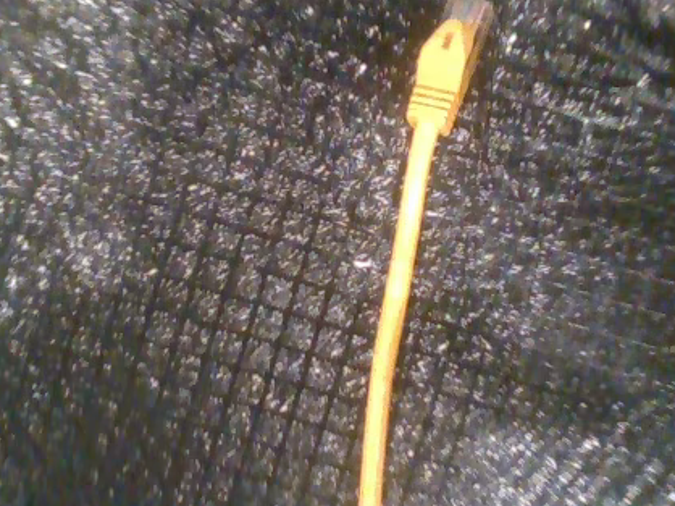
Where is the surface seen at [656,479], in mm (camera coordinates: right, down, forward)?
(86, 61, 265)

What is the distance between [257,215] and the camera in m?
0.261

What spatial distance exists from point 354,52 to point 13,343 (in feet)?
0.387

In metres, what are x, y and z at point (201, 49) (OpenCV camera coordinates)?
(-0.036, -0.053, 0.259)

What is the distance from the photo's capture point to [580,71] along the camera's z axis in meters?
0.263

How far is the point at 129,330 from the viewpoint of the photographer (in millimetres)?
260

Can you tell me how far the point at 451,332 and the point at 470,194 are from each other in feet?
0.121

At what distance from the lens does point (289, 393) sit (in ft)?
0.860

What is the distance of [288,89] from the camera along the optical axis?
0.854 ft

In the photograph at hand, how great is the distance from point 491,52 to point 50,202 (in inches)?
4.80

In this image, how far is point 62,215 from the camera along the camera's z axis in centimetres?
25.8

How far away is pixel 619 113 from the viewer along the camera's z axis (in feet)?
0.864

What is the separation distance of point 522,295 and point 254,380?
2.96 inches

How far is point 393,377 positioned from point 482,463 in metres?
0.033

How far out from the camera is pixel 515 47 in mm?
262

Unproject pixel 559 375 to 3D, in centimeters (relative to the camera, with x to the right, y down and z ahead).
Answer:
(5.9, 3.3, 26.4)

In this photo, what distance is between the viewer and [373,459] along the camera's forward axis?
26.2 centimetres

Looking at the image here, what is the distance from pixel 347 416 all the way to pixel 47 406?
0.263 feet
